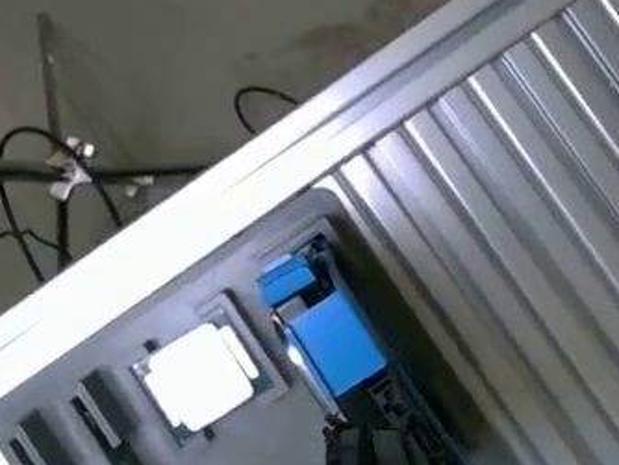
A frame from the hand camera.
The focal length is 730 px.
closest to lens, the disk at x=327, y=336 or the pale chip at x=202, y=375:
The disk.
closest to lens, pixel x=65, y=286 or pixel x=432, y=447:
Pixel x=432, y=447.
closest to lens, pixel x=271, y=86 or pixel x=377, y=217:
Pixel x=377, y=217.
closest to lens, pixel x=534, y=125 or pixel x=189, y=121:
Pixel x=534, y=125.
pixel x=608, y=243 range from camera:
371 mm.
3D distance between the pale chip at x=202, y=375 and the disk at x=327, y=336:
156 mm.
